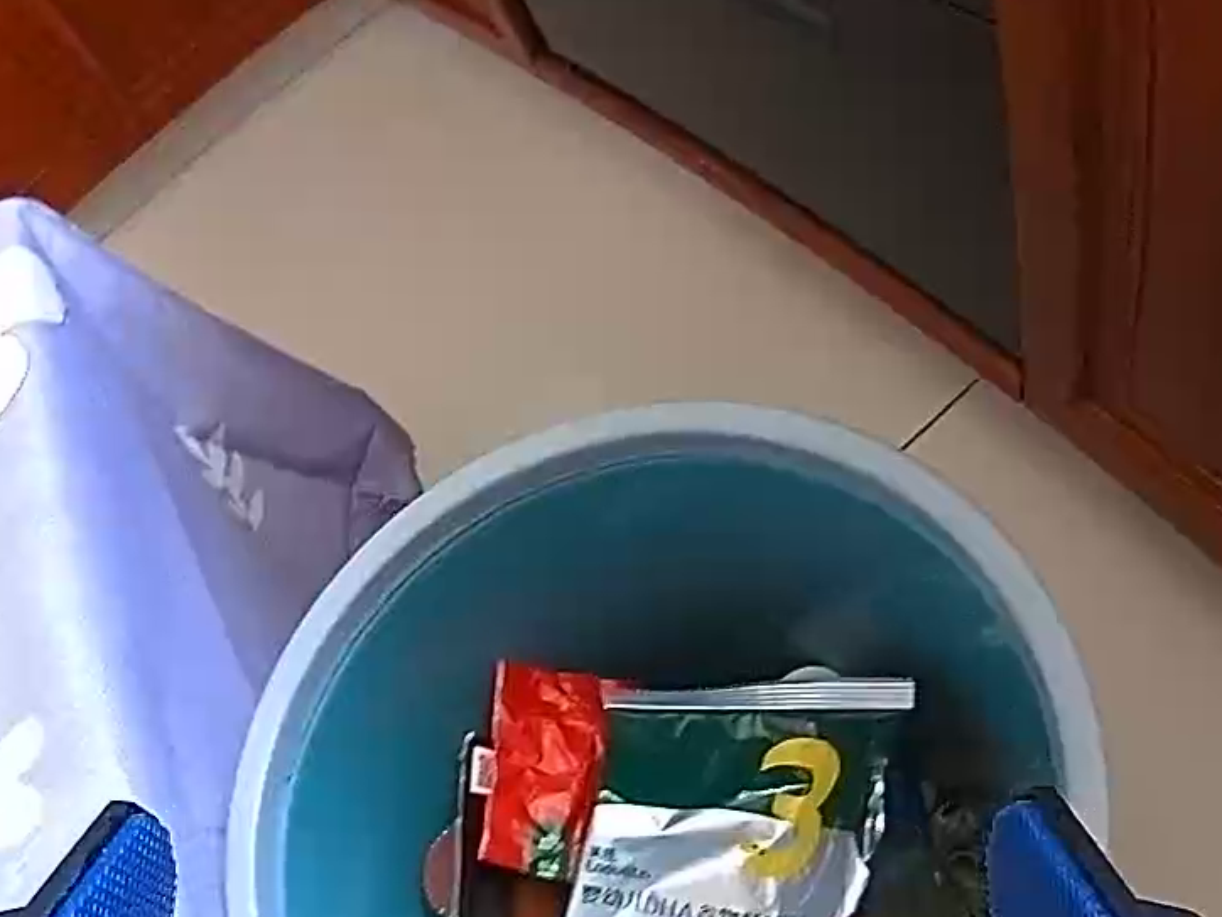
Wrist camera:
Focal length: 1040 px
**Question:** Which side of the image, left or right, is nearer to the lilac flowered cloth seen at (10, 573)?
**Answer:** left

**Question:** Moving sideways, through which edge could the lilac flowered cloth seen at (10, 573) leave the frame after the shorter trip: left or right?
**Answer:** left

